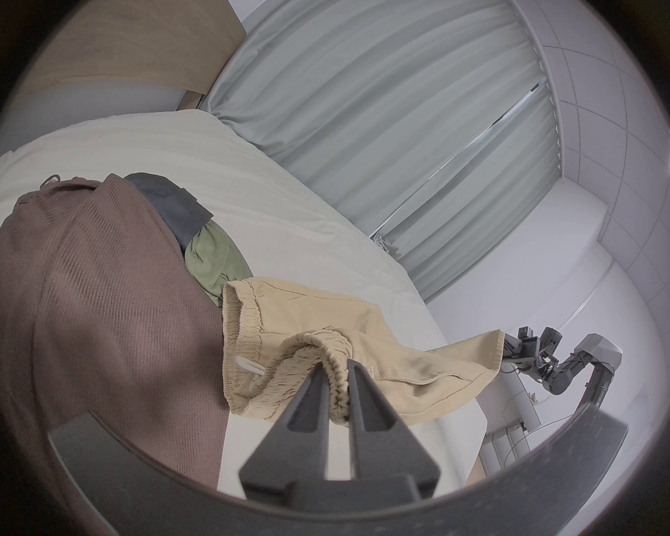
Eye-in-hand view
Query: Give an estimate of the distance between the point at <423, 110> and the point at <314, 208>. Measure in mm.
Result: 956mm.
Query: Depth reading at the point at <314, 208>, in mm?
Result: 824mm.
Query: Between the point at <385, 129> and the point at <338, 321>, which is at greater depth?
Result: The point at <385, 129>.
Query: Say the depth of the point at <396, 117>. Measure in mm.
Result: 857mm.
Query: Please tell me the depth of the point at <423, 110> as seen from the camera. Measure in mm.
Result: 833mm.
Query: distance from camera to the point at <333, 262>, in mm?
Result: 564mm.
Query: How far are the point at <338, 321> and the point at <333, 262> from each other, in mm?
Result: 248mm.
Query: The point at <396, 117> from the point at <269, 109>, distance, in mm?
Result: 734mm.
